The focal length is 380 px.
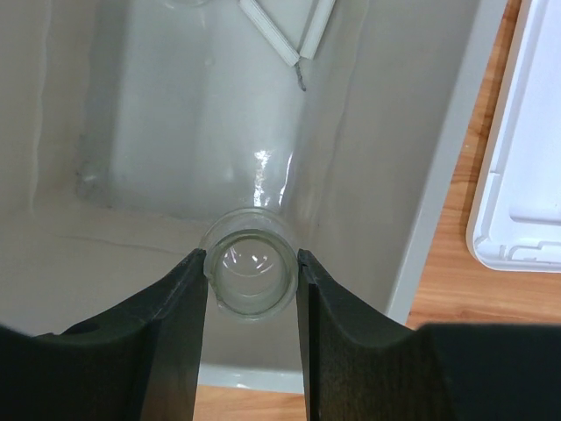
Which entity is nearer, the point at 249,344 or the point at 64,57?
the point at 249,344

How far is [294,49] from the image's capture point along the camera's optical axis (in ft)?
0.854

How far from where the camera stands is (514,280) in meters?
0.352

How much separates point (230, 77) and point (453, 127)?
16.6cm

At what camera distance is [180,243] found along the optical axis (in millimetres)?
260

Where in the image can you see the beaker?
(249,274)

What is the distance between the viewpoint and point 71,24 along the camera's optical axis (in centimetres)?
22.2

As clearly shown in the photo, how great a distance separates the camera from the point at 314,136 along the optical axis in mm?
275

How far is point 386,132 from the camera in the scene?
0.182 metres

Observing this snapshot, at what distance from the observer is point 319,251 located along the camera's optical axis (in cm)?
23.0

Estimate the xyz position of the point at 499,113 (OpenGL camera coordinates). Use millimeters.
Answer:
(174, 77, -304)

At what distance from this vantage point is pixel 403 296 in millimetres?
162

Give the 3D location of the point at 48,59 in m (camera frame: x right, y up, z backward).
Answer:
(-0.135, 0.088, -0.212)

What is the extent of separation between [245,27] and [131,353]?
0.245 meters

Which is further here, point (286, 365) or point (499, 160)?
point (499, 160)

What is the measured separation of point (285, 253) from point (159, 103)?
177 mm

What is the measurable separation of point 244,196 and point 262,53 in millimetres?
103

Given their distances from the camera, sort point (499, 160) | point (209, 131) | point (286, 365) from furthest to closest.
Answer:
1. point (499, 160)
2. point (209, 131)
3. point (286, 365)
